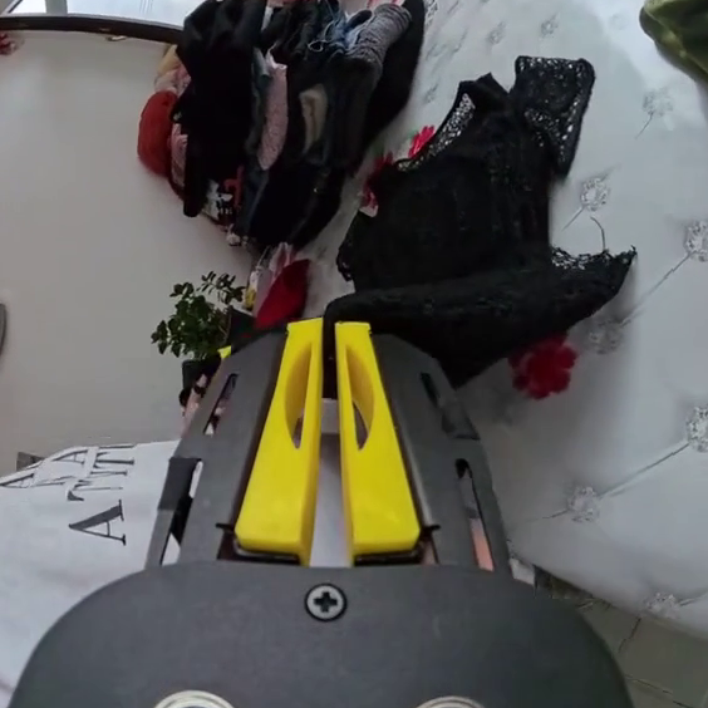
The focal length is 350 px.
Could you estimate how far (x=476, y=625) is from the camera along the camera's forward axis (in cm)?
4.5

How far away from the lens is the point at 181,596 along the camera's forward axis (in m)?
0.046

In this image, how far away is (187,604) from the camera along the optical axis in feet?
0.147

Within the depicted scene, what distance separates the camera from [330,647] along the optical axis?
0.140 ft

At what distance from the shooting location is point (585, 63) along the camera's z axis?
0.276m

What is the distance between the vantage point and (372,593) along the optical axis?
1.95 inches

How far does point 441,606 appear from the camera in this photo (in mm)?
48

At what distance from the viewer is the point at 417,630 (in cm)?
4.5

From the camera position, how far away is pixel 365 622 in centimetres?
4.6
